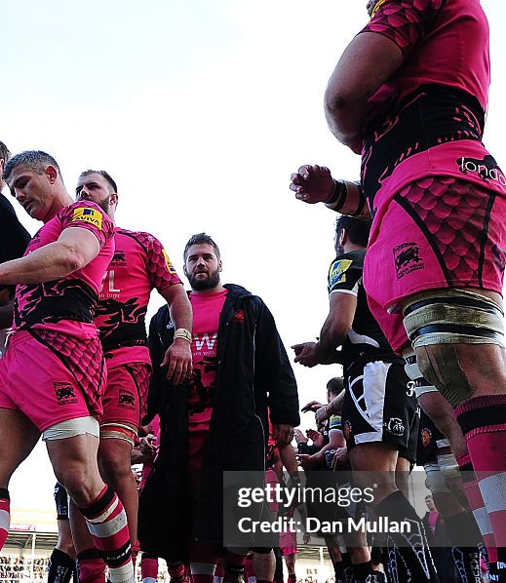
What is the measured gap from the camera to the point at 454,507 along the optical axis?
11.9ft

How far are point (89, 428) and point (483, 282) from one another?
1570 mm

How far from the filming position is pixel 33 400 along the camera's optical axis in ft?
8.21

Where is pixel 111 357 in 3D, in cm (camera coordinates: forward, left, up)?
(373, 81, -38)

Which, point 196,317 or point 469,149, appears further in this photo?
point 196,317

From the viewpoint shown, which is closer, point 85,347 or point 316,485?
point 85,347

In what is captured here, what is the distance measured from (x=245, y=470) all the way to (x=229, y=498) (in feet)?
0.65

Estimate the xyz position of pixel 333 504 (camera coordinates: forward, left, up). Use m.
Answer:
(6.66, -0.82, -2.17)

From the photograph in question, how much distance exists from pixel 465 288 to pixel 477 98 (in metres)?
0.73

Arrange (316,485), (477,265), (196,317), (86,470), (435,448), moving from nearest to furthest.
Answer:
(477,265), (86,470), (435,448), (196,317), (316,485)

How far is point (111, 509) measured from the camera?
8.79 feet

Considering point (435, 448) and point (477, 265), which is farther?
point (435, 448)

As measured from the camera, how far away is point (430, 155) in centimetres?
211

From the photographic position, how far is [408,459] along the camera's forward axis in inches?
169

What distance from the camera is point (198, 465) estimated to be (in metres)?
4.07

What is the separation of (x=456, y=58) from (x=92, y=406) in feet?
6.05

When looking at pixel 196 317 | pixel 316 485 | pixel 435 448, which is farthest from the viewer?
pixel 316 485

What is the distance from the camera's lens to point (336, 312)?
3.60 meters

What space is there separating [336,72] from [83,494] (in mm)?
1830

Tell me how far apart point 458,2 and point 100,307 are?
2.41 metres

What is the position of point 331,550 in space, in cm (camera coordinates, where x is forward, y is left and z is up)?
(871, -105, -346)

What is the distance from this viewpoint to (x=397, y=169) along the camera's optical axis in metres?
2.17

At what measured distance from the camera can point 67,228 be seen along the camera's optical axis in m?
2.79
